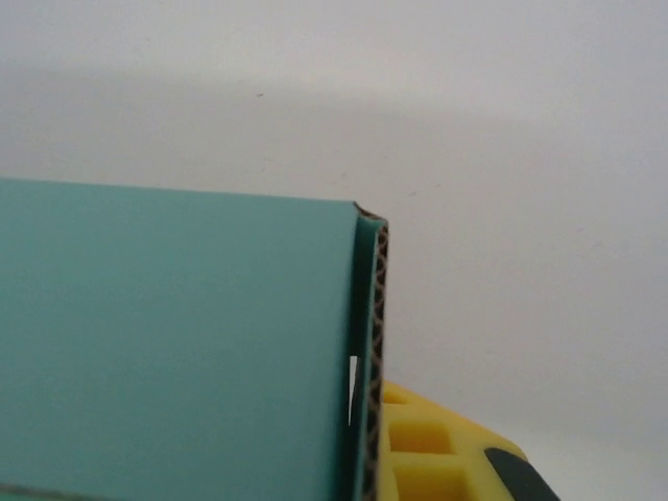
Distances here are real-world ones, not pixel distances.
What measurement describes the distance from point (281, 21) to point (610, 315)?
0.604 ft

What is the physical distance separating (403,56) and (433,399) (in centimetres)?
14.3

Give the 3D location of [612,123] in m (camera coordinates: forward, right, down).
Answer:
(0.172, 0.118, -0.054)

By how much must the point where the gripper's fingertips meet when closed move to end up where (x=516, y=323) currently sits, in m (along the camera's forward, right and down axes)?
(0.058, 0.066, -0.008)

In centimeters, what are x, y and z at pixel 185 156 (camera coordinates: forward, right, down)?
(16.7, -6.2, -3.9)

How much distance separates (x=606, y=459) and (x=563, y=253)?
0.244ft

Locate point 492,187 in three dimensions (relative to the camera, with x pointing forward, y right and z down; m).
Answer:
(0.164, 0.063, -0.025)

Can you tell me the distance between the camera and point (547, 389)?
146mm

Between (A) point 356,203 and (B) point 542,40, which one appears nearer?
(A) point 356,203

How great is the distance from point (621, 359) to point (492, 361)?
0.158 feet

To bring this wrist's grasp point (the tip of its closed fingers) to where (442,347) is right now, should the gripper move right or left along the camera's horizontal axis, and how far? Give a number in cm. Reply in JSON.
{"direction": "right", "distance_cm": 3.8}

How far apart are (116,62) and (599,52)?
0.704 ft

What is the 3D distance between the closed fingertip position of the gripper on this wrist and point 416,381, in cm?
6.1

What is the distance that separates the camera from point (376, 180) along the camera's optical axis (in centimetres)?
16.5

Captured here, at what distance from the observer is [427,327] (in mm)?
151

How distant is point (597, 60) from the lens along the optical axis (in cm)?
17.9

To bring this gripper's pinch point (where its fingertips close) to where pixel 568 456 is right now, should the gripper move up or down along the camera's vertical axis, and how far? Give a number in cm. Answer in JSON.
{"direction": "down", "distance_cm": 3.6}

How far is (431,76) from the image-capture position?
177 millimetres

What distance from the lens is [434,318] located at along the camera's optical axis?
152 mm

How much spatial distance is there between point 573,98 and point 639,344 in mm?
104

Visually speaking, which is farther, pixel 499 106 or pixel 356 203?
pixel 499 106

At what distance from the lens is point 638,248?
15.9 cm

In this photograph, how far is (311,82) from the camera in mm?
176

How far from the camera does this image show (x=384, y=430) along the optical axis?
0.07 metres
